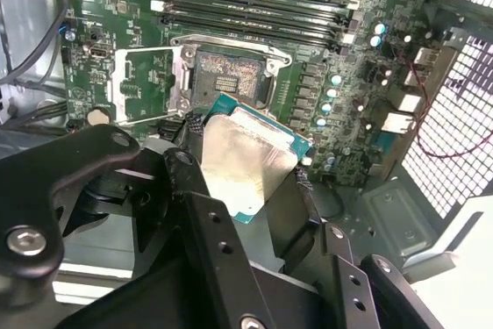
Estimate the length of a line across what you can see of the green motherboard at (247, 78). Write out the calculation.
Physical span ≈ 29.4 cm
Edge pixels: (66, 78), (408, 78)
Span in the image = 408 − 66 = 342 px
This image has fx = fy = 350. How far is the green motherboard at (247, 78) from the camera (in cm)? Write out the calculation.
Depth = focal length × physical span / span in the image = 350 × 29.4 / 342 = 30.1 cm
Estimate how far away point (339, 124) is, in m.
0.328
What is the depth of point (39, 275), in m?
0.060
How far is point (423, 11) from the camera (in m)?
0.270
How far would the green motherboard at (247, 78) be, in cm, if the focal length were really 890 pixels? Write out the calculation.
Depth = focal length × physical span / span in the image = 890 × 29.4 / 342 = 76.5 cm
